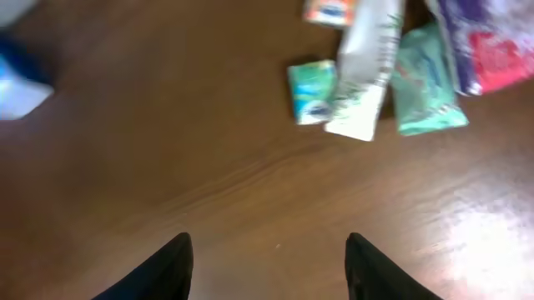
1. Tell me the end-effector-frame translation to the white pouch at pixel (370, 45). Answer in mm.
The gripper should go 123 millimeters right, 50 millimeters up and 271 millimeters forward.
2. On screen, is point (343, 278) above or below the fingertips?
Point (343, 278) appears below the fingertips in the photo.
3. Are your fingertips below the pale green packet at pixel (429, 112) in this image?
Yes.
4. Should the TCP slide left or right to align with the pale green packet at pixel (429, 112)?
right
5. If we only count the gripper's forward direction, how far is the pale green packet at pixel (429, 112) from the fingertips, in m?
Estimated 0.227 meters.
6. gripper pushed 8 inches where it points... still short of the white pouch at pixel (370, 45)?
Yes.
